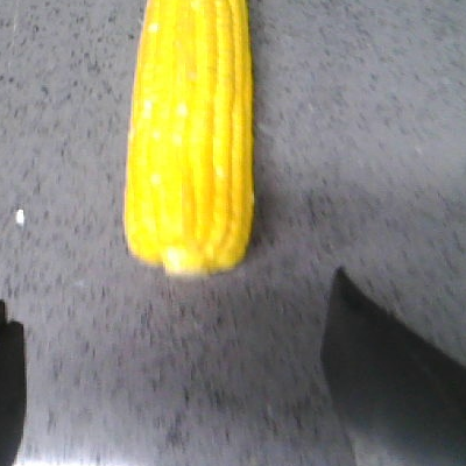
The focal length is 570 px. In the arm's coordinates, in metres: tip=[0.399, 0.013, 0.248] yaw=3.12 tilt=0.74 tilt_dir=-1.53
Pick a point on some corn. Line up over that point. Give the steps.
Corn: at (190, 113)
Spot straight below the gripper: (192, 372)
Error right in the picture ≈ 0.004 m
Error up in the picture ≈ 0.092 m
Picture right, in the arm's axes = (cos(yaw), sin(yaw)) = (cos(3.12), sin(3.12)) = (-1.000, 0.022)
Picture up, in the arm's axes = (-sin(yaw), cos(yaw)) = (-0.022, -1.000)
Move = error right * picture right + error up * picture up = 0.004 * (-1.000, 0.022) + 0.092 * (-0.022, -1.000) = (-0.006, -0.092) m
Goal = tip + move = (0.399, 0.013) + (-0.006, -0.092) = (0.393, -0.079) m
Distance to move = sqrt((-0.006)^2 + (-0.092)^2) = 0.092 m
Lined up before moving (within 0.02 m)? 0.092 >= 0.02, so no
